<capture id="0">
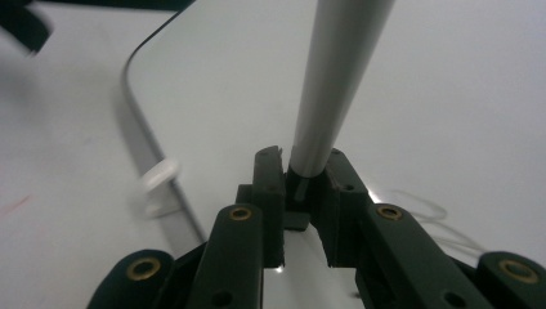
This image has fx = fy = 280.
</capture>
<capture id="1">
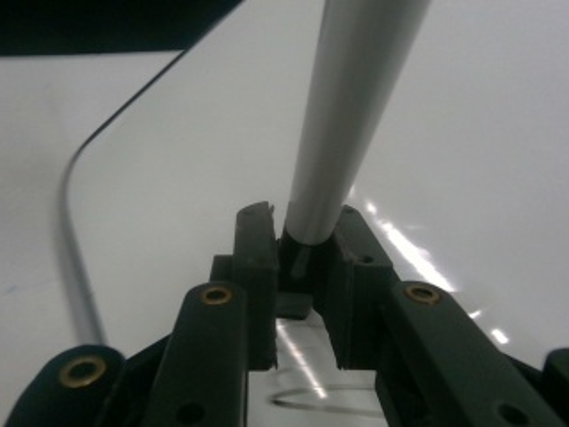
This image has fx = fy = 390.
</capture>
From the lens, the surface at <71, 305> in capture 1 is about 17.5 cm away.
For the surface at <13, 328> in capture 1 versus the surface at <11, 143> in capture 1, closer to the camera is the surface at <13, 328> in capture 1.
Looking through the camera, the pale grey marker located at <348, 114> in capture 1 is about 5.9 cm away.
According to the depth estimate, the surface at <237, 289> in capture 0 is 4.9 cm from the camera.
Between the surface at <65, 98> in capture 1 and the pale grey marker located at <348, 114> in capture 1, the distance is 29.5 cm.
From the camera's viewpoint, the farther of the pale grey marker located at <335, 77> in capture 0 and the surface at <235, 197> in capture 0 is the surface at <235, 197> in capture 0.
